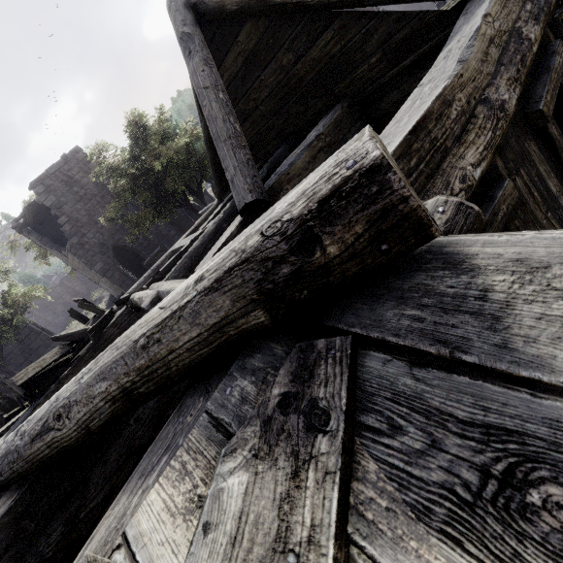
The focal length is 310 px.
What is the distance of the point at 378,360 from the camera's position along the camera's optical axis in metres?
1.01

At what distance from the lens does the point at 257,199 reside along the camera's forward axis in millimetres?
4046

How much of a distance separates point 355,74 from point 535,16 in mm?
2435

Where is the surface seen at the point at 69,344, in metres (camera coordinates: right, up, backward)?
(-4.62, -1.36, -6.88)

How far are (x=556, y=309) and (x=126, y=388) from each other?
1.86 metres

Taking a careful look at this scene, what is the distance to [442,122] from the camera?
7.80 feet

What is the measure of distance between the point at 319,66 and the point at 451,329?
19.3 ft

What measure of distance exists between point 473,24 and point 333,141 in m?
2.41

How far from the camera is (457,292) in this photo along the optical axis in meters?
0.97

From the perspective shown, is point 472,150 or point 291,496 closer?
point 291,496

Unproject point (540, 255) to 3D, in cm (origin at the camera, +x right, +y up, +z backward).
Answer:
(76, 8, -89)

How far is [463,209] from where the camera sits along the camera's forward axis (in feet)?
4.70

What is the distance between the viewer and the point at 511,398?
0.73 metres

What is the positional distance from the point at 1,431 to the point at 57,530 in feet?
16.0

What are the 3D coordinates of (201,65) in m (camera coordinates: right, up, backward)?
(-1.25, 3.40, -4.93)

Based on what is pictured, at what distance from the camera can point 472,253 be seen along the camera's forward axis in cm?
104

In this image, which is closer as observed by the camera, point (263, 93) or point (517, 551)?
point (517, 551)

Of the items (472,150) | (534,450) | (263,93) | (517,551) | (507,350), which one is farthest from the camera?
(263,93)

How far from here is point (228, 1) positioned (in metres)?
5.20

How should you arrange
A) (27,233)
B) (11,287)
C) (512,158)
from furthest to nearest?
(27,233), (11,287), (512,158)

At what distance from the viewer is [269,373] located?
1.24 meters

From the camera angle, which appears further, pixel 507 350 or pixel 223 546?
pixel 223 546

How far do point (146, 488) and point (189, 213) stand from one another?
1188 inches
